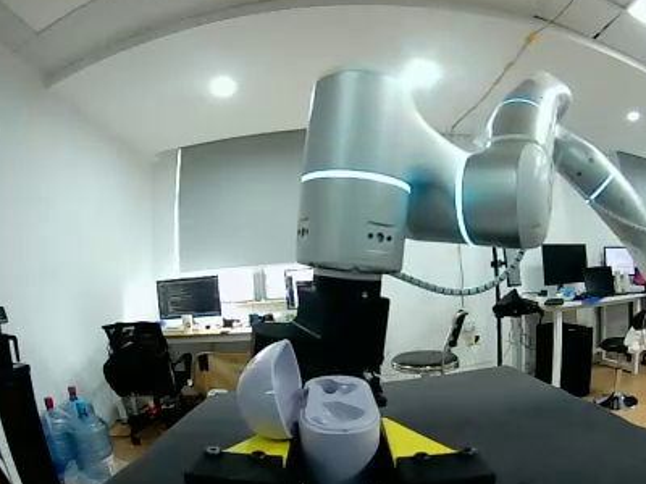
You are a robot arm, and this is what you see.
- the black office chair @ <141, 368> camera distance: 175.3 centimetres
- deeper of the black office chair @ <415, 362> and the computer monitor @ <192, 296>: the computer monitor
